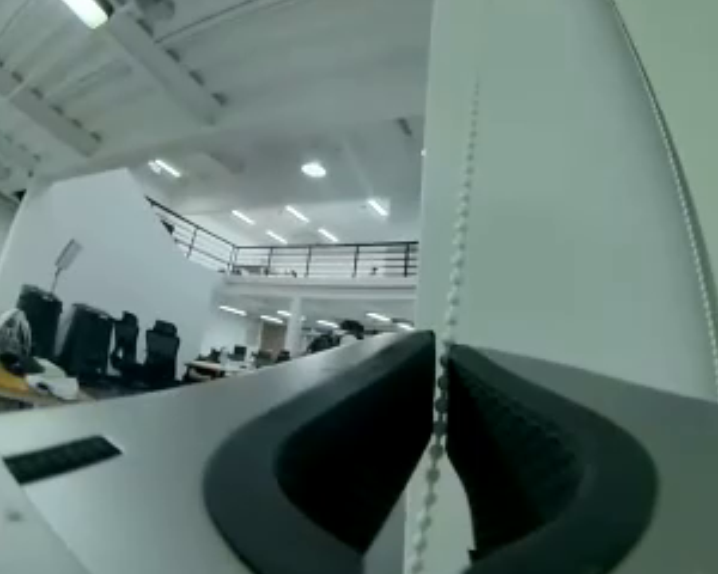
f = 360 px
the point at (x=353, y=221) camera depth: 3.95 m.
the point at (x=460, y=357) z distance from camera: 0.10 m.
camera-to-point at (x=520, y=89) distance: 0.28 m.
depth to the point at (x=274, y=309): 4.72 m.
